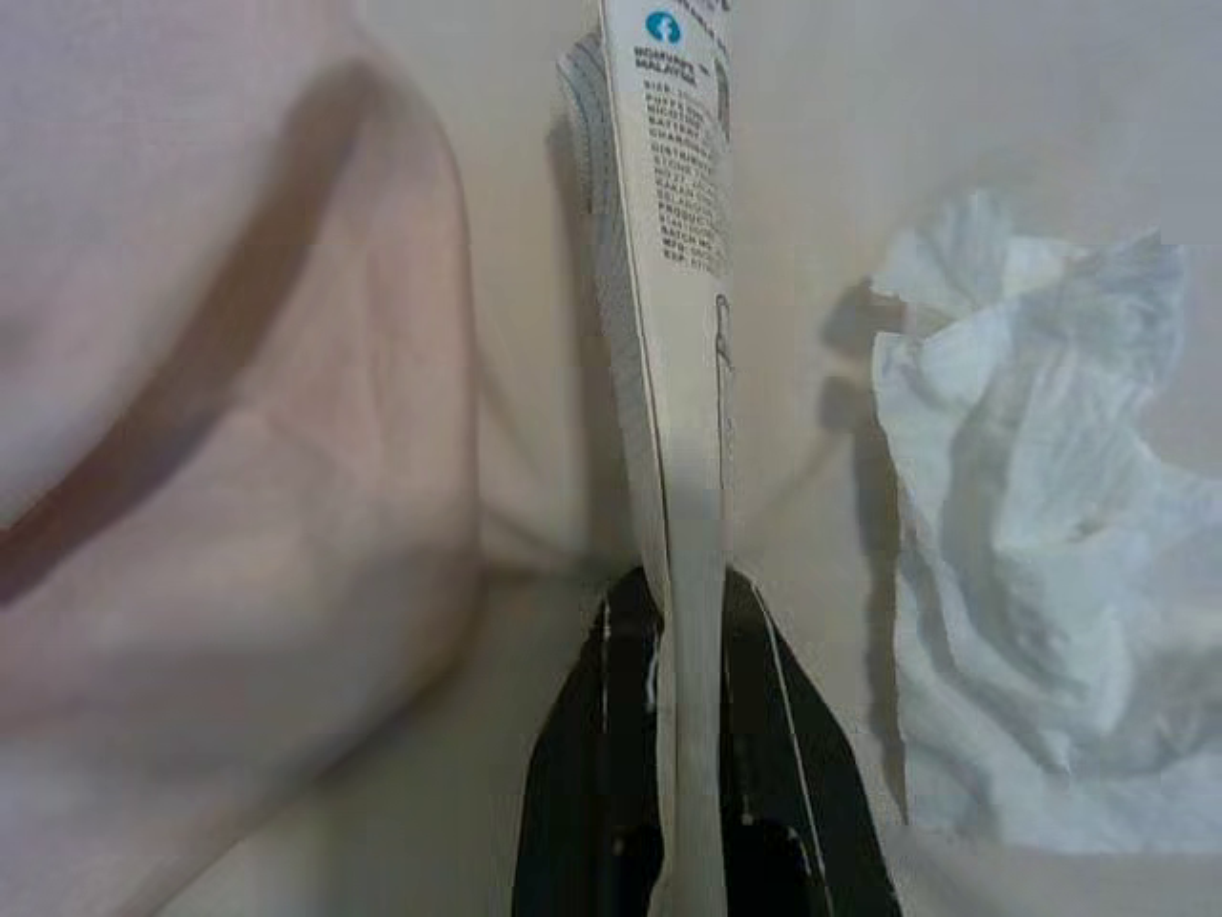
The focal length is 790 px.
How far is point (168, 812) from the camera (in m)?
0.09
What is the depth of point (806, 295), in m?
0.12
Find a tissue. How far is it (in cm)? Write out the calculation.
Position in the image: (1058, 577)
Opposite edges: (1032, 239), (1079, 850)
Span in pixels = sqrt((1079 - 1032)^2 + (850 - 239)^2) = 613 px
Real span: about 7.5 cm
Depth = focal length * real span / span in pixels = 790 * 7.5 / 613 = 9.7 cm
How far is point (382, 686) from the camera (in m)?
0.09
